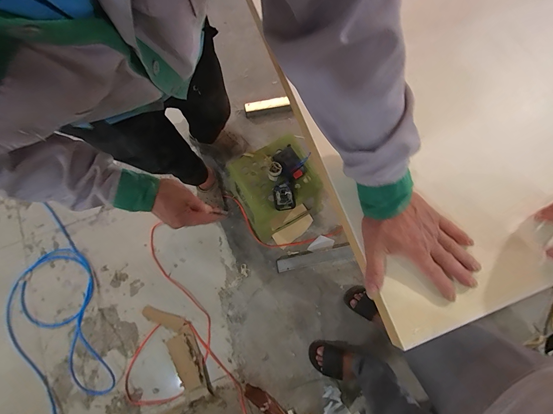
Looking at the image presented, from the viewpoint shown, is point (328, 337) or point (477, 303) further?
point (328, 337)

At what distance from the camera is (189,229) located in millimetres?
1253

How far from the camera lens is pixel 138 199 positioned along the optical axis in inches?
18.45

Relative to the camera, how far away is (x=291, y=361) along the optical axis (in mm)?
1118

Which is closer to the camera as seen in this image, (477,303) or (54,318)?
(477,303)

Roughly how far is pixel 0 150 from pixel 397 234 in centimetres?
42.7

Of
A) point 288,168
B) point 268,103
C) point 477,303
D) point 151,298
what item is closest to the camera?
point 477,303

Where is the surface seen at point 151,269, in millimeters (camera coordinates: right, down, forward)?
(-531, 269, 1238)

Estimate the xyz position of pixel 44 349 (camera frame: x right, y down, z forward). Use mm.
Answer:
(-893, 553, 1137)

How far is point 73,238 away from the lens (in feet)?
4.141

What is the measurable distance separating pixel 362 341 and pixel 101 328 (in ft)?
3.427

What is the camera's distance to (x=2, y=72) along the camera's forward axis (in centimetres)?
20.3

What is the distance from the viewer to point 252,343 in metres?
1.130

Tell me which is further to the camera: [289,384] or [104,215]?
[104,215]

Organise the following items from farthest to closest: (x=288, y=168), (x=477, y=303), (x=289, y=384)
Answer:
(x=289, y=384)
(x=288, y=168)
(x=477, y=303)

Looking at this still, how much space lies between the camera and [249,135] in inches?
54.34

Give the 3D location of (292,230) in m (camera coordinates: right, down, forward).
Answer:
(0.073, 0.104, 1.244)

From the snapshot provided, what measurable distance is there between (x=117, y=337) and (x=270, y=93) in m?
1.275

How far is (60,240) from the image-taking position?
127.7 centimetres

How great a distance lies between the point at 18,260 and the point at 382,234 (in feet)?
5.056

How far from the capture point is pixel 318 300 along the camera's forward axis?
1159 mm

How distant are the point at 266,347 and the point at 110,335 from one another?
622 millimetres

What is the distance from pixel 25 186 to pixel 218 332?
94.4cm
